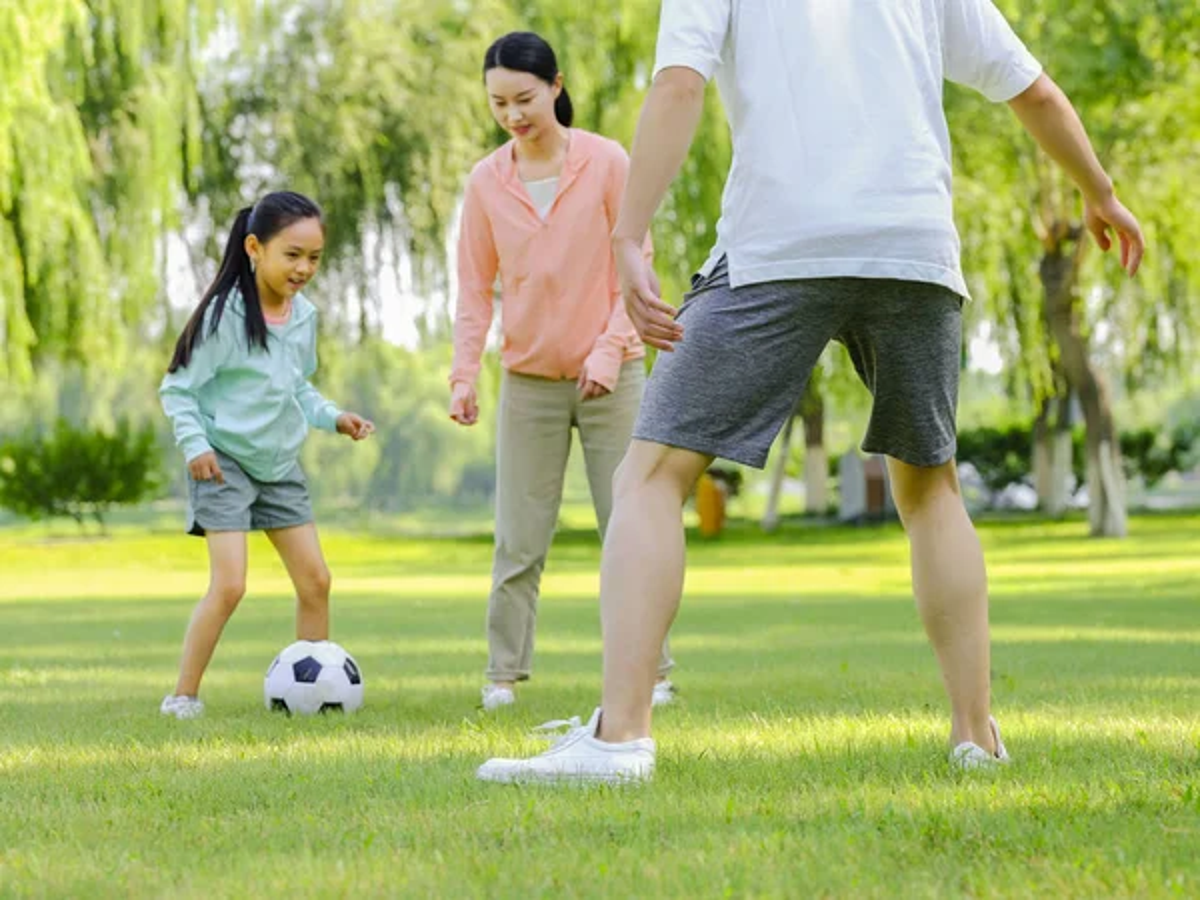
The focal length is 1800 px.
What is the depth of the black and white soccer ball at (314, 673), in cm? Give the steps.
Endpoints: (263, 682), (363, 682)
Actual size ≈ 32.4 cm
Size in pixels = 363 - 263 = 100 px
Depth = focal length * actual size / size in pixels = 1800 * 32.4 / 100 = 583.2 cm
